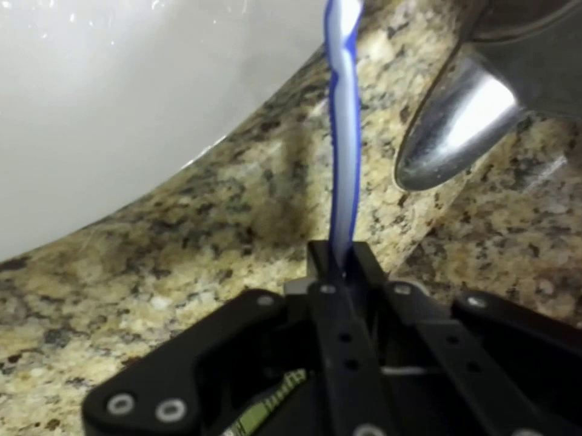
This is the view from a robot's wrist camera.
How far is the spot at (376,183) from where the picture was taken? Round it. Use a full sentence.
The estimated depth of the spot at (376,183) from the camera is 19 centimeters.
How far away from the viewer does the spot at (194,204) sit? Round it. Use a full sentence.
Seen from the camera, the spot at (194,204) lies at a depth of 15 centimeters.
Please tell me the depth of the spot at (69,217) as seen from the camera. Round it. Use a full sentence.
The spot at (69,217) has a depth from the camera of 14 centimeters.
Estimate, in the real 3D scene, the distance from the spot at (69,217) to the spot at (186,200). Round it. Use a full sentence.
The real-world distance between the spot at (69,217) and the spot at (186,200) is approximately 4 centimeters.
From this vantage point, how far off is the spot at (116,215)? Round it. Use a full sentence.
Seen from the camera, the spot at (116,215) lies at a depth of 15 centimeters.
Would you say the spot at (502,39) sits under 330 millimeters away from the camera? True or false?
True
